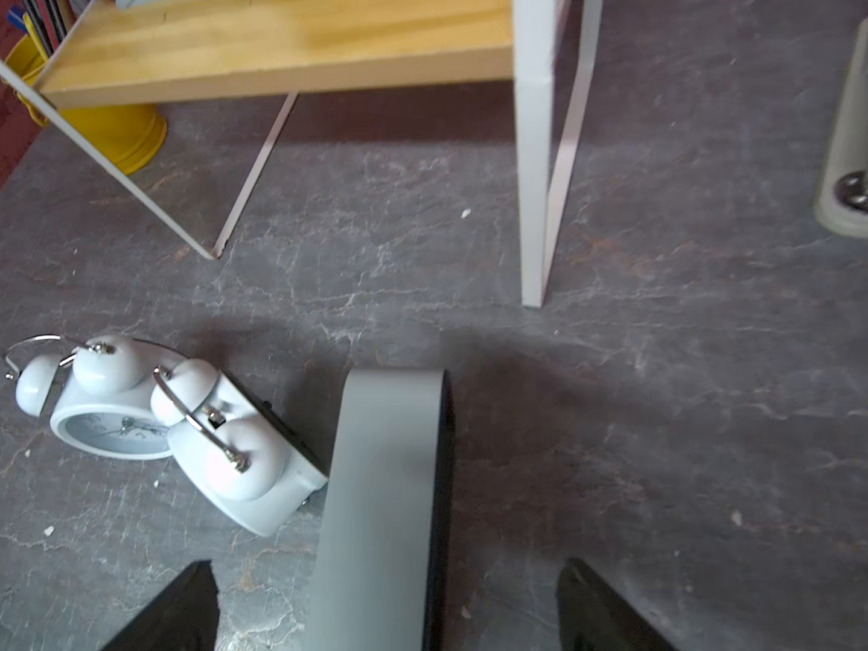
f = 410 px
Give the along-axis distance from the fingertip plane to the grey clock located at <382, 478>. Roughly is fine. 5 cm.
